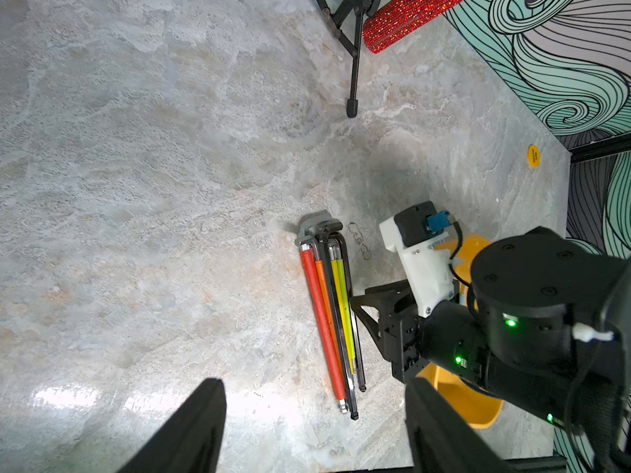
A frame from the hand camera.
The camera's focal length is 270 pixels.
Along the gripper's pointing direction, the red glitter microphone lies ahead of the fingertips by 309 mm.
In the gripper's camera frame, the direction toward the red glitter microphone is up.
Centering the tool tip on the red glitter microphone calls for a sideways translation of 98 mm to the right.
